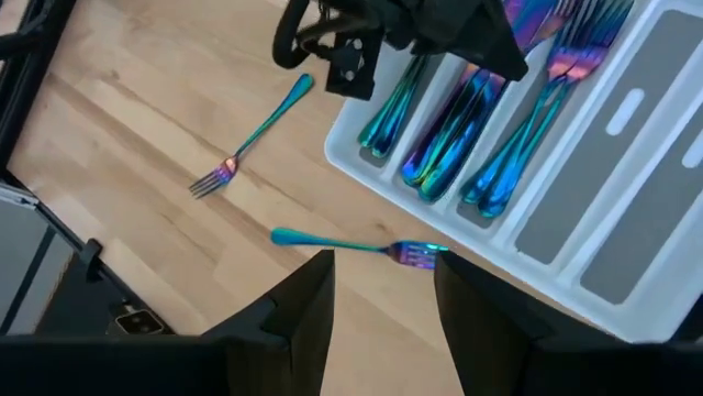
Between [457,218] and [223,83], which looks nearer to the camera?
[457,218]

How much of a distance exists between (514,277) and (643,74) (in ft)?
0.668

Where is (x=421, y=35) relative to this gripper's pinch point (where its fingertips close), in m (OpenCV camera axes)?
(0.026, -0.105, 0.077)

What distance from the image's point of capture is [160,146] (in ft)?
1.598

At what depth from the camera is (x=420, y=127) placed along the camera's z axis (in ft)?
1.136

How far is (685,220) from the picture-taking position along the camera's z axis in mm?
281

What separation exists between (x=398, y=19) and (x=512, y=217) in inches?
8.46

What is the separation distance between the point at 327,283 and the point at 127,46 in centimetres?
60.1

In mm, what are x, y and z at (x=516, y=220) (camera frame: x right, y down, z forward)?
(149, 18, 323)

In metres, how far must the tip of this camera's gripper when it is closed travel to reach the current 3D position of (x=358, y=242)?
0.271

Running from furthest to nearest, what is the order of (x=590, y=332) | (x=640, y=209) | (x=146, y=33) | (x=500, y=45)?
(x=146, y=33)
(x=640, y=209)
(x=500, y=45)
(x=590, y=332)

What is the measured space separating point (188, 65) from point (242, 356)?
0.528 meters

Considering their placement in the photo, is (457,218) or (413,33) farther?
(457,218)

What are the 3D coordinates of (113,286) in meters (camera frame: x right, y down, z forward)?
(-0.340, 0.122, 0.501)

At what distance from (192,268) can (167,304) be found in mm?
63

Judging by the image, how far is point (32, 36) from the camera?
1.821 ft

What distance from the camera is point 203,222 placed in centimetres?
45.3

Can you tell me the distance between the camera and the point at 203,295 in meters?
0.445

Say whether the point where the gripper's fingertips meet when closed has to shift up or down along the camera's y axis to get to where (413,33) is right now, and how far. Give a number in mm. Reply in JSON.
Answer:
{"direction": "up", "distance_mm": 107}

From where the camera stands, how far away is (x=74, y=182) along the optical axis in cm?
54.7

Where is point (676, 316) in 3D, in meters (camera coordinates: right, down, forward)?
(0.237, 0.085, 0.258)

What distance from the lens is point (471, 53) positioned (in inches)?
9.57

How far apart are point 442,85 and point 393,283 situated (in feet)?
0.654

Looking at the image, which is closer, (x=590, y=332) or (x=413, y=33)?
(x=590, y=332)

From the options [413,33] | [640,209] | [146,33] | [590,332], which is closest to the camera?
[590,332]

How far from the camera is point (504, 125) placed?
330 mm

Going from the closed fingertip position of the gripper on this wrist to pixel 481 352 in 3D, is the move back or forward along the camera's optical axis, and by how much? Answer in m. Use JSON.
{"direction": "back", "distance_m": 0.034}
